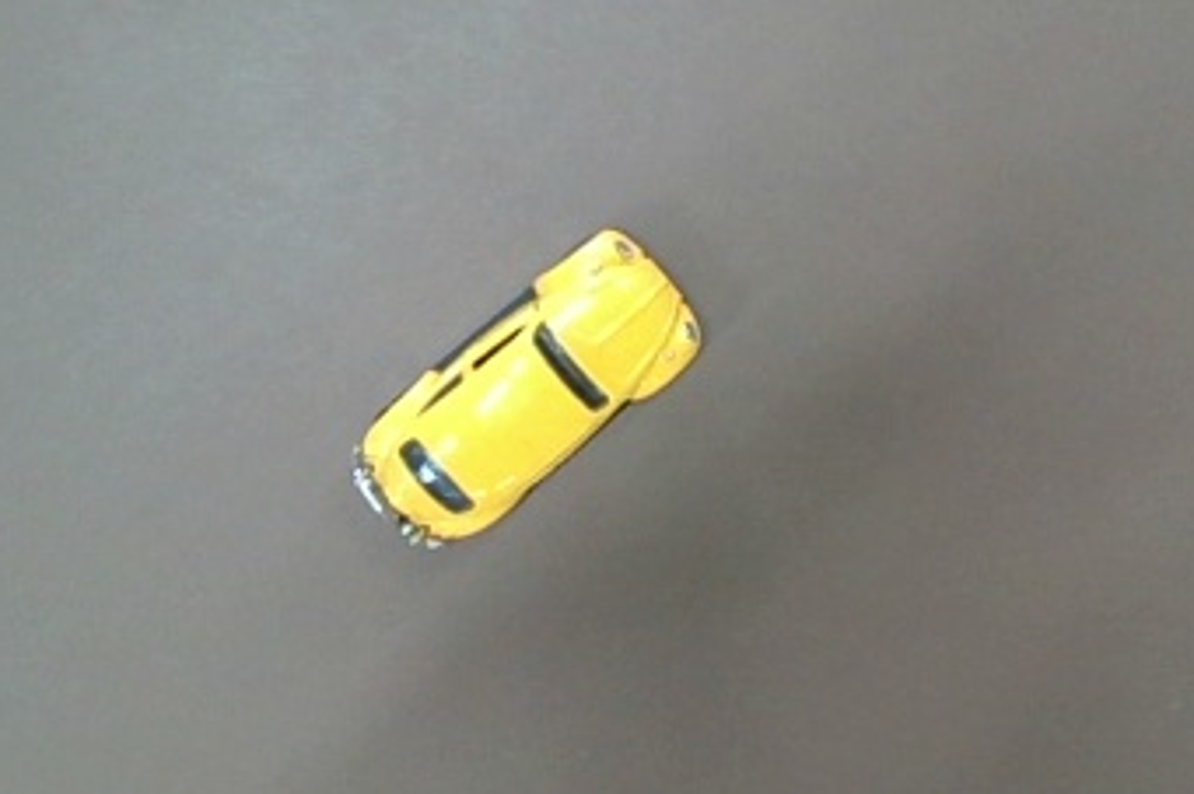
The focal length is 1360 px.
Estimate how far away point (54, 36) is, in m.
0.38
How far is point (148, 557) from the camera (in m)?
0.41
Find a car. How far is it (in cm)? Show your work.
Location: (526, 390)
Endpoints: (382, 509), (671, 277)
Span in pixels = √((671 - 382)² + (509 - 277)²) = 371 px
Actual span ≈ 11.1 cm
Distance = focal length × actual span / span in pixels = 1360 × 11.1 / 371 = 40.7 cm
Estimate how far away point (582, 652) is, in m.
0.44
